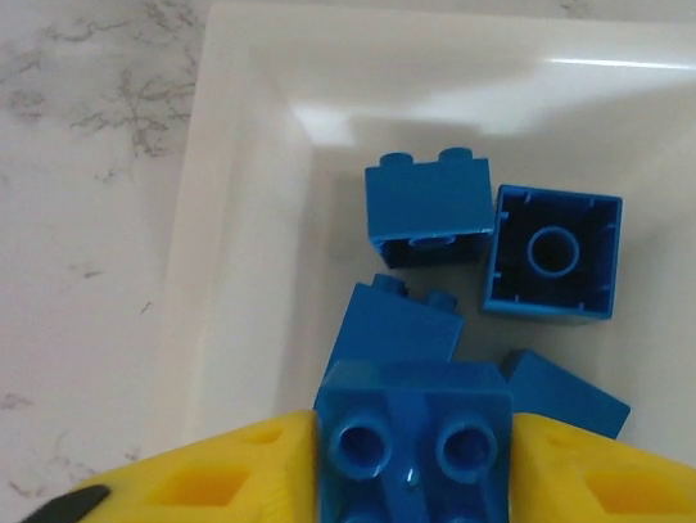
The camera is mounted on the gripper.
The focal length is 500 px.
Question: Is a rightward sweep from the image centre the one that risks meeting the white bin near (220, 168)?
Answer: No

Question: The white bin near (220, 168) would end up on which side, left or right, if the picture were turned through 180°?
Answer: Right

